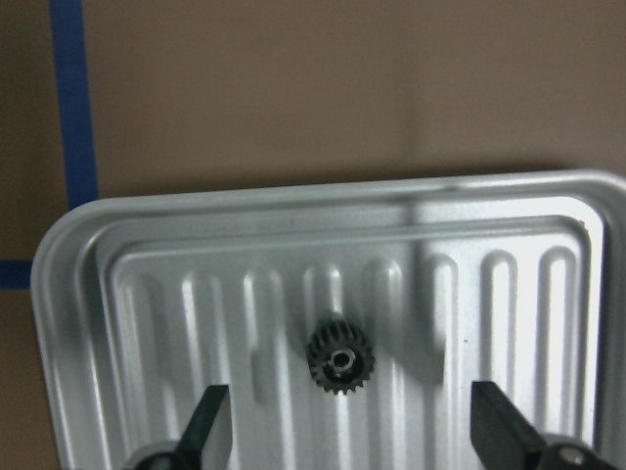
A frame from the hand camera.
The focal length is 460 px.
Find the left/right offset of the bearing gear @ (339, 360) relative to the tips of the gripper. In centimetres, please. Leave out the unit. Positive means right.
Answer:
-0.3
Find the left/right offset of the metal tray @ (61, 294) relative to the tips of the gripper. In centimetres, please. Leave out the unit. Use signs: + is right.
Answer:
-9.7
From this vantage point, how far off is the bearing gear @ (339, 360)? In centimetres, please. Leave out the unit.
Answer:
15.5
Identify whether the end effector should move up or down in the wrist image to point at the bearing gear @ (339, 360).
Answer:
up
